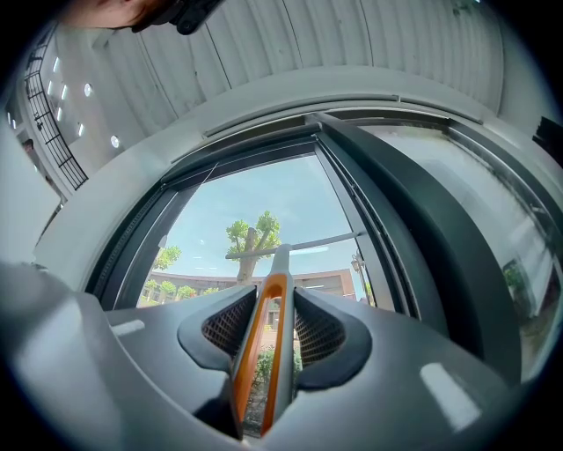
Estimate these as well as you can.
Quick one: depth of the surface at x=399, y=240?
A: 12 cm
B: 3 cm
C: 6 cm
A: 12 cm

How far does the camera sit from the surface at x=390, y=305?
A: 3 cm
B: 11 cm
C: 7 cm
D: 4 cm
B: 11 cm

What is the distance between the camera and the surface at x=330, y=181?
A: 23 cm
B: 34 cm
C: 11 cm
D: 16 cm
B: 34 cm

